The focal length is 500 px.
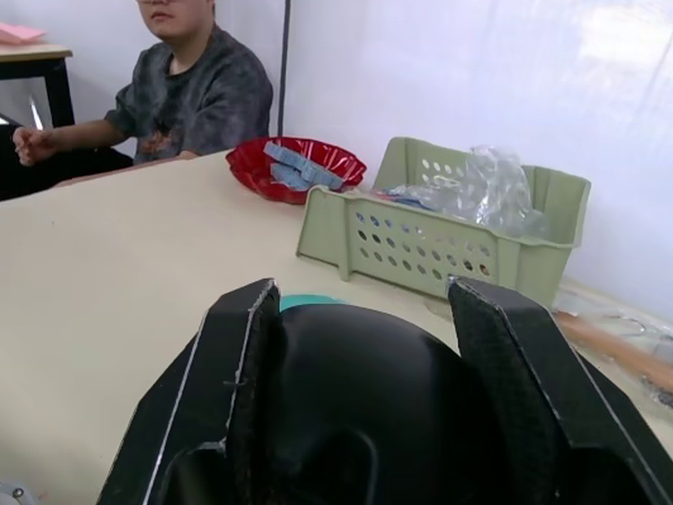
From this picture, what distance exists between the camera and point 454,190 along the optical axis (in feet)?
2.281

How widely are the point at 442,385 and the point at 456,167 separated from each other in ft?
2.267

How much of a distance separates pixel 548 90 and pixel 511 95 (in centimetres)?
5.3

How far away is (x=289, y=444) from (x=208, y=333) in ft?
0.063

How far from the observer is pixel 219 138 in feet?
3.581

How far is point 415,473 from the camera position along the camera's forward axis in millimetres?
64

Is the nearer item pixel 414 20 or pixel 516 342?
pixel 516 342

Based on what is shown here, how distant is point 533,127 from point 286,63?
1.686 feet

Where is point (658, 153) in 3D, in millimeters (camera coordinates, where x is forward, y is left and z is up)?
(646, -408, 125)

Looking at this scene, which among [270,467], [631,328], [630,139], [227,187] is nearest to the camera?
[270,467]

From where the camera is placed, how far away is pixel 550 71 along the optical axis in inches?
27.73

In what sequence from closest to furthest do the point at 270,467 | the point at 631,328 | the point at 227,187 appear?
the point at 270,467 → the point at 631,328 → the point at 227,187

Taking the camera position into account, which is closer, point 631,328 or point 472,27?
point 631,328

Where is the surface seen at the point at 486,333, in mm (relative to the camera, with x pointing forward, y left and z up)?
(76, -23, -12)

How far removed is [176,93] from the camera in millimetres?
1205

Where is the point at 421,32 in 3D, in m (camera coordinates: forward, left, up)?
(0.811, -0.136, 0.354)

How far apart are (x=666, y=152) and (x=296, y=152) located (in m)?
0.544

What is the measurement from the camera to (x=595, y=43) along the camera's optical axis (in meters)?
0.663

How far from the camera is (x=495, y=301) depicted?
7.5cm

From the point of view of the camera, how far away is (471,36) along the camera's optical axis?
0.764 metres

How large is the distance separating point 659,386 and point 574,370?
1.695ft

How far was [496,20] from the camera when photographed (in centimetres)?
73.6

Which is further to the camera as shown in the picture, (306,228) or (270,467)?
(306,228)
